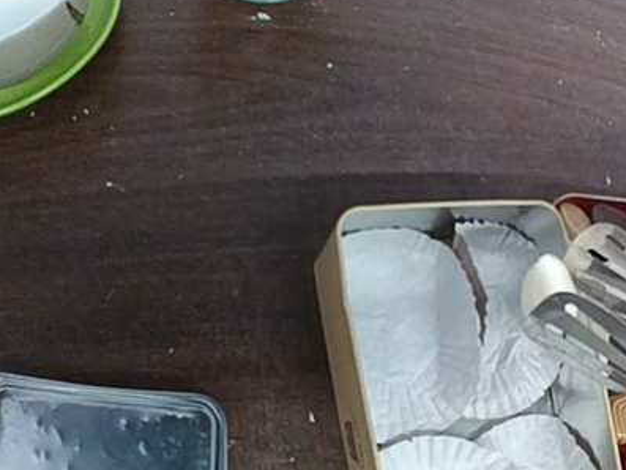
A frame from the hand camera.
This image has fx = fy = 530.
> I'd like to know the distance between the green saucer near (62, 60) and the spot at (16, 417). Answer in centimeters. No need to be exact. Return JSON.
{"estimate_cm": 18}
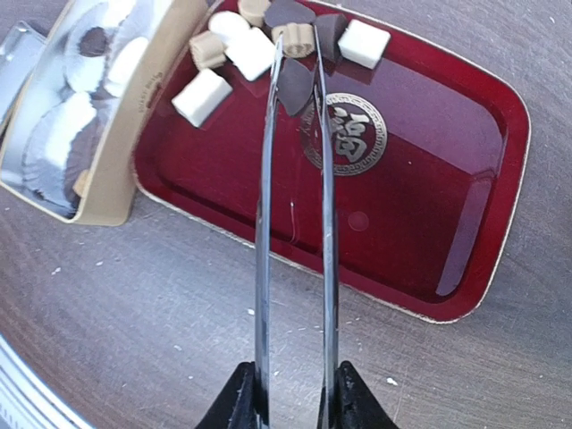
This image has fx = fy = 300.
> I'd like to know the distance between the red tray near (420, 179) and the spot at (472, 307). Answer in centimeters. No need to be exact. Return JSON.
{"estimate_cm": 9}
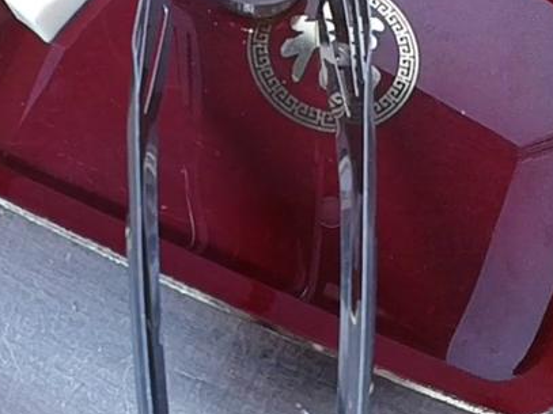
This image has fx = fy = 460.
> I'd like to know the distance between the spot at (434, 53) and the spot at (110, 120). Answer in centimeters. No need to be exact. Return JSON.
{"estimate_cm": 11}
